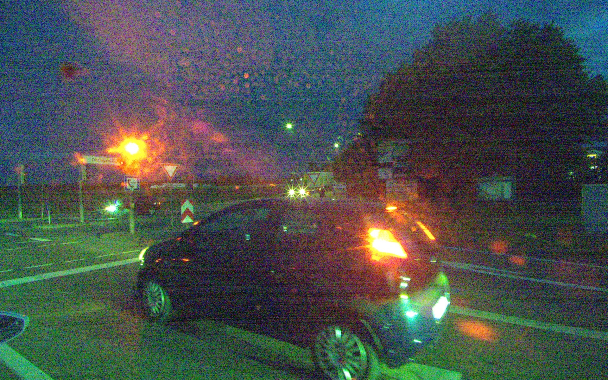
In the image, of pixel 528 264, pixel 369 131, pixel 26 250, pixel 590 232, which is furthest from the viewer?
pixel 369 131

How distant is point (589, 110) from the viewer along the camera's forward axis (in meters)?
16.2

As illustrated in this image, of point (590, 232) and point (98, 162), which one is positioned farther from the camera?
point (98, 162)

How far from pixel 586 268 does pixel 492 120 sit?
60.8 feet

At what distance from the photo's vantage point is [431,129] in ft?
67.9

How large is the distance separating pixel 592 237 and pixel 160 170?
16126 millimetres

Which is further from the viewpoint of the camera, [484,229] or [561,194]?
[561,194]

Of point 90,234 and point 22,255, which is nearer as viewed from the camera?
point 22,255

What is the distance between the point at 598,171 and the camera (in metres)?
27.8

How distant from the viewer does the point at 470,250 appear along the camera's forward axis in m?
8.66

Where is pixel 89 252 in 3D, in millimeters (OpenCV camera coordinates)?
(-5946, 1514, 8585)

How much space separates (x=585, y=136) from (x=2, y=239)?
91.0 ft

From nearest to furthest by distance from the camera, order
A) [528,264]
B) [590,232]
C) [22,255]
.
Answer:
[528,264]
[22,255]
[590,232]

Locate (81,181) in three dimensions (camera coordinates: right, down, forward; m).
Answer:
(-12.61, -0.77, 17.57)

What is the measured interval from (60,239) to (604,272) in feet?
51.9

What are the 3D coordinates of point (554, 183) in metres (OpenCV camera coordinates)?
(25.48, -1.23, 31.61)

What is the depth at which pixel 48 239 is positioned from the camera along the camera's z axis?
11.4 metres

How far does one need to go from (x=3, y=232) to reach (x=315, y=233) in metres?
17.2

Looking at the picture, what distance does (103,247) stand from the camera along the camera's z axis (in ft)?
31.0

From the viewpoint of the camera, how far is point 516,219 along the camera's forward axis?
16218mm

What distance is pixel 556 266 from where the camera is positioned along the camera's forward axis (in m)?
6.83

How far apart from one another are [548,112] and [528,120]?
2049 mm

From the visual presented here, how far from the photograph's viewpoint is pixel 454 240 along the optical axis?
32.3 feet
